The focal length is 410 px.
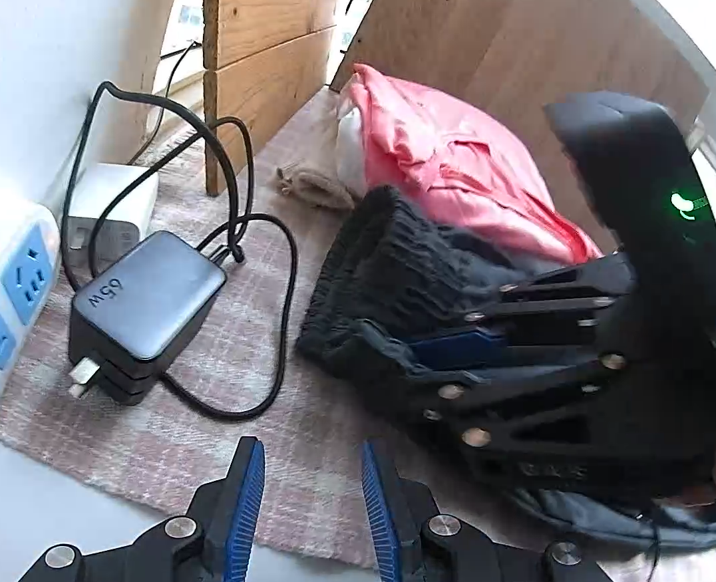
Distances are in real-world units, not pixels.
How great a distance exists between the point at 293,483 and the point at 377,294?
9.5 cm

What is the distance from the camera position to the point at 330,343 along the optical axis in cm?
19.4

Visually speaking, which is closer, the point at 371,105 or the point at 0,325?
the point at 0,325

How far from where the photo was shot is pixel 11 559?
82 mm

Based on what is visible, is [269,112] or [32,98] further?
[269,112]

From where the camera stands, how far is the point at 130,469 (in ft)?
0.427

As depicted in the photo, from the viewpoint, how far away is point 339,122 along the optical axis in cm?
28.9

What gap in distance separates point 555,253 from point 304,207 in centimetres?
18.1

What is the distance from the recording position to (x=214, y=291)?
0.529ft

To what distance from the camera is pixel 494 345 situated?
169mm

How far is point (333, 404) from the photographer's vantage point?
19.1 cm

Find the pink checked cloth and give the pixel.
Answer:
[215, 423]

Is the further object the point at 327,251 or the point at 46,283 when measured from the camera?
the point at 327,251

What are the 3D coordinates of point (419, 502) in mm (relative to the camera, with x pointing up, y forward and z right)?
(-46, 81, 15)

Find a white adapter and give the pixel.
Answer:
[123, 177]

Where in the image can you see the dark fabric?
(388, 270)

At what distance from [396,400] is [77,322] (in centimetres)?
13.5

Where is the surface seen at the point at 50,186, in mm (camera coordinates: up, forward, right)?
(59, 158, -151)

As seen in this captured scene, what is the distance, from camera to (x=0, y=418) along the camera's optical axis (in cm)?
11.3

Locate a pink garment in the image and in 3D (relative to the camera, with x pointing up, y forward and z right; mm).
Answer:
(454, 177), at (77, 262, 65)

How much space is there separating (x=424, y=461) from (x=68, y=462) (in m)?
0.164
